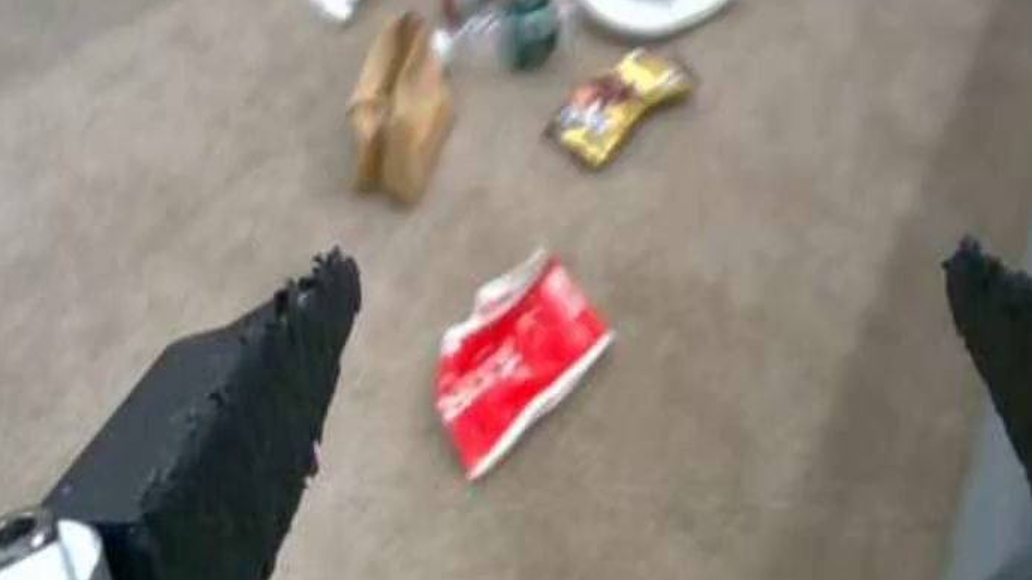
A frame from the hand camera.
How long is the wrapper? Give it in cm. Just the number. 15.8
